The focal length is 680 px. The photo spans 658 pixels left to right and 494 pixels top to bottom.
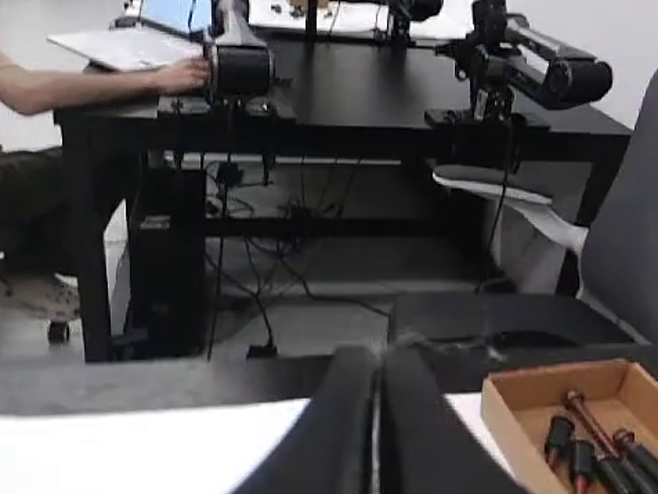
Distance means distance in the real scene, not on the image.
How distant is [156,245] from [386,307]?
0.750 m

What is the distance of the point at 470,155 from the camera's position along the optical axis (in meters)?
1.389

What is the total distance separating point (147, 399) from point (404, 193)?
2239 millimetres

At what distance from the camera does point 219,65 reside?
3.274ft

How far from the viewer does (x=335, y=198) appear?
8.807 ft

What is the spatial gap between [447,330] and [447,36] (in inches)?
51.27

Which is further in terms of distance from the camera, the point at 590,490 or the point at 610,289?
the point at 610,289

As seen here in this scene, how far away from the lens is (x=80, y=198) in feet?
4.443

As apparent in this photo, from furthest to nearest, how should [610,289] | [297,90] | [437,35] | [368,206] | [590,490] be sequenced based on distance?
1. [368,206]
2. [437,35]
3. [297,90]
4. [610,289]
5. [590,490]

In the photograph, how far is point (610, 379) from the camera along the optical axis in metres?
0.617

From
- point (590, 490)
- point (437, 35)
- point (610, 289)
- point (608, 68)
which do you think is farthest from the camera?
point (437, 35)

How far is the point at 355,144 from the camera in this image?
135.3cm

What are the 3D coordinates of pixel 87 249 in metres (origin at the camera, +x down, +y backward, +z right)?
(0.004, -1.409, -0.482)

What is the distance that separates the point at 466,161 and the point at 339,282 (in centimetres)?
87.7

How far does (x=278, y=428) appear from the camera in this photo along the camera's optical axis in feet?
1.876

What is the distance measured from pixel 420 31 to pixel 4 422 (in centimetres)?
197.7

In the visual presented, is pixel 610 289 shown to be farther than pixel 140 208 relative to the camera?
No

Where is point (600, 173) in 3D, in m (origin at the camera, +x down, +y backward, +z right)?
(-0.160, -1.461, 0.595)

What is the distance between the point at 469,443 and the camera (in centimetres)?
8.5

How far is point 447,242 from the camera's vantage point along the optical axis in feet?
8.114

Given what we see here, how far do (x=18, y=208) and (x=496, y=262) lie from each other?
139.5 cm

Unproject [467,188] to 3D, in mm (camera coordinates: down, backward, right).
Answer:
(-115, -1337, 276)

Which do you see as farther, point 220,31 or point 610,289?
point 610,289
